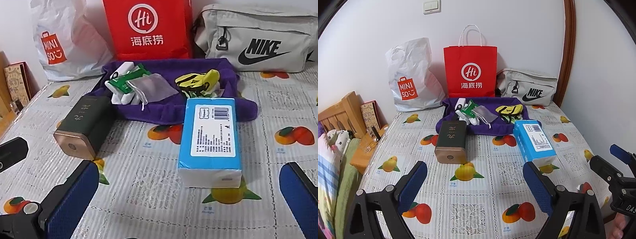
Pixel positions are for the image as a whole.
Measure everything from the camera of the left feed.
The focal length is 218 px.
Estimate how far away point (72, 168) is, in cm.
35.8
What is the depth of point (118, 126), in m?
0.448
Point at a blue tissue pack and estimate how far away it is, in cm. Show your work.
Position in the image: (212, 132)
Edge pixels: (181, 143), (238, 143)
Size in the image = 238 - 181 = 57 px
True size: about 8.7 cm
Distance from the camera = focal length * true size / size in the image = 218 * 8.7 / 57 = 33.3 cm
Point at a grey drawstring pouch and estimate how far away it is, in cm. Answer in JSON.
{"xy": [151, 87], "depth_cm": 50.6}
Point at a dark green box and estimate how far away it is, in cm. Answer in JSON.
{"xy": [84, 121], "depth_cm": 37.1}
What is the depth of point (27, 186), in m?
0.314
